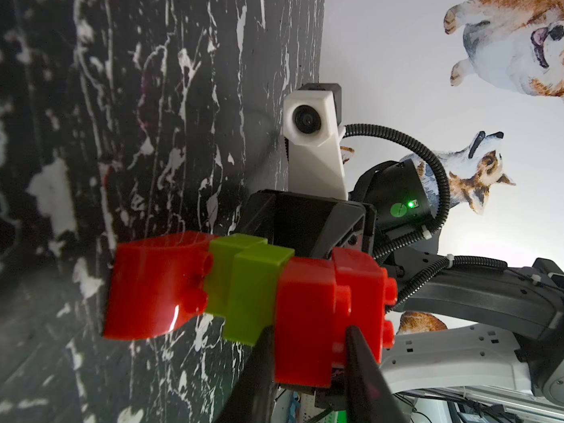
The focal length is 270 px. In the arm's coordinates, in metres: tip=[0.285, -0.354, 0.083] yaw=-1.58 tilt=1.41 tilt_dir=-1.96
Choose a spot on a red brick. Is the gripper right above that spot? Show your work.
Red brick: at (309, 311)
Going straight down, the gripper lands at: (170, 312)
Error right in the image ~ 0.005 m
Error up in the image ~ 0.014 m
Image right, in the arm's axes = (cos(yaw), sin(yaw)) = (cos(-1.58), sin(-1.58)) = (-0.009, -1.000)
Image up, in the arm's axes = (-sin(yaw), cos(yaw)) = (1.000, -0.009)
Move = error right * image right + error up * image up = 0.005 * (-0.009, -1.000) + 0.014 * (1.000, -0.009) = (0.014, -0.005) m
New position = tip + move = (0.285, -0.354) + (0.014, -0.005) = (0.299, -0.359) m
Length of the move = sqrt(0.014**2 + (-0.005)**2) = 0.015 m
Lined up (within 0.02 m)? 0.015 < 0.02, so yes
